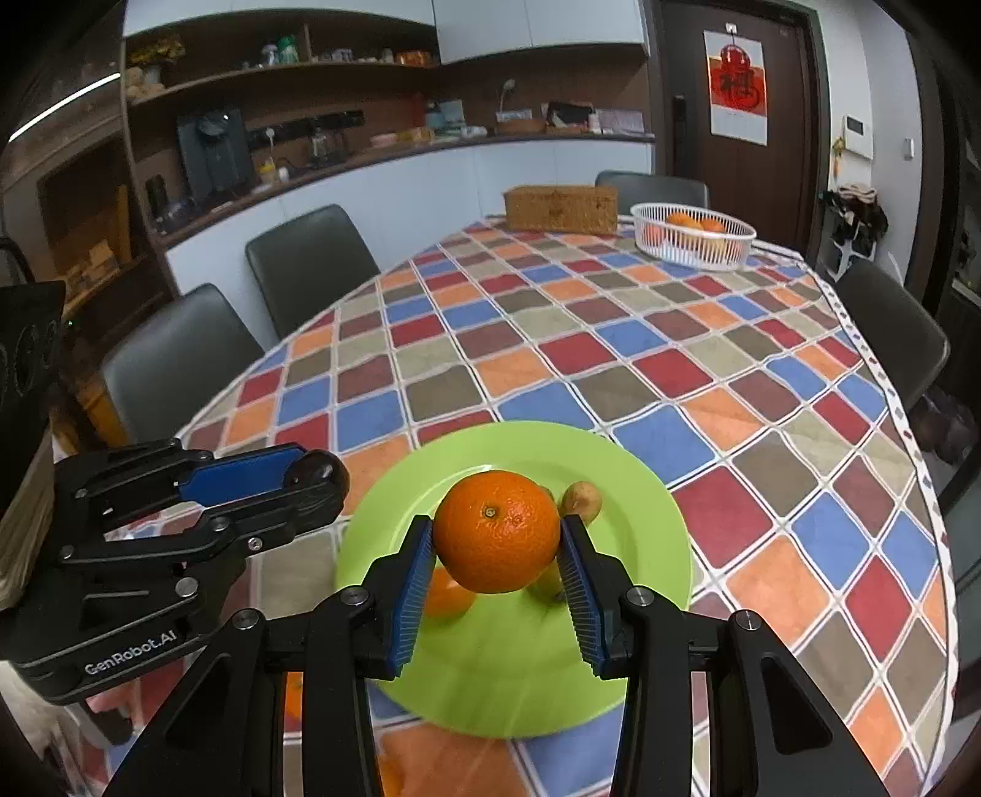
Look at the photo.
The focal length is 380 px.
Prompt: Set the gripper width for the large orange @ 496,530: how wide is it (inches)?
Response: 1.5

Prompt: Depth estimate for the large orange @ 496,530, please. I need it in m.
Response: 0.104

